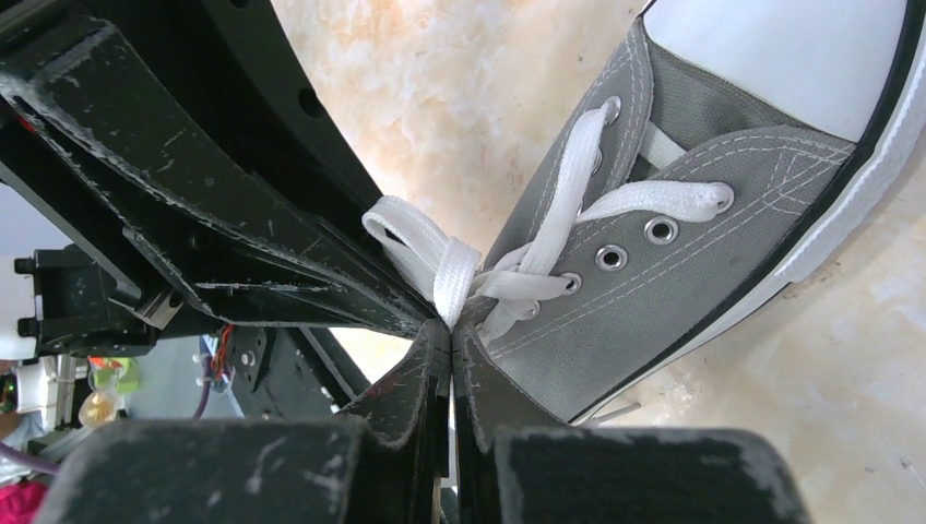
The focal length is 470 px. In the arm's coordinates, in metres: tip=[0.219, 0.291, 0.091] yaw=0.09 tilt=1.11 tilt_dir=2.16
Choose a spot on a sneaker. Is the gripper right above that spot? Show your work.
Sneaker: at (699, 285)
Going straight down, the gripper lands at: (503, 324)
Offset right in the picture ≈ 0.061 m
Offset up in the picture ≈ 0.015 m
Picture right, in the arm's axes = (cos(yaw), sin(yaw)) = (cos(0.09), sin(0.09)) = (0.996, 0.090)
Picture up, in the arm's axes = (-sin(yaw), cos(yaw)) = (-0.090, 0.996)
Move = offset right × picture right + offset up × picture up = 0.061 × (0.996, 0.090) + 0.015 × (-0.090, 0.996) = (0.059, 0.020) m
New position = tip + move = (0.219, 0.291) + (0.059, 0.020) = (0.278, 0.311) m
Length of the move = √(0.059² + 0.020²) = 0.062 m
Lined up (within 0.02 m)? 0.062 ≥ 0.02, so no
